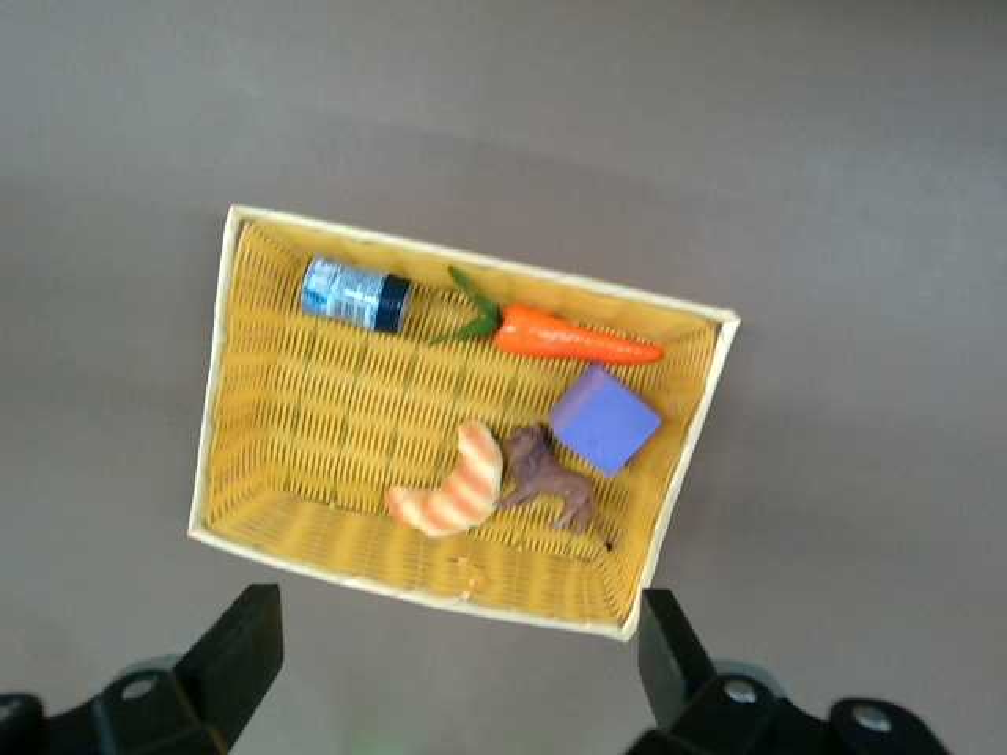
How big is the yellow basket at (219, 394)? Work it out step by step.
True size: about 37.9 cm
Opposite edges: (210, 376), (681, 481)
Size in pixels = sqrt((681 - 210)^2 + (481 - 376)^2) = 483 px
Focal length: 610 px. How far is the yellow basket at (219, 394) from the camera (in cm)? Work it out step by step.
Depth = focal length * true size / size in pixels = 610 * 37.9 / 483 = 47.9 cm
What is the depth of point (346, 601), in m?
0.59
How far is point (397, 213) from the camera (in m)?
0.51
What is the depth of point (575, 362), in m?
0.53
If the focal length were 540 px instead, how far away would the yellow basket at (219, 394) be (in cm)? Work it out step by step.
Depth = focal length * true size / size in pixels = 540 * 37.9 / 483 = 42.4 cm
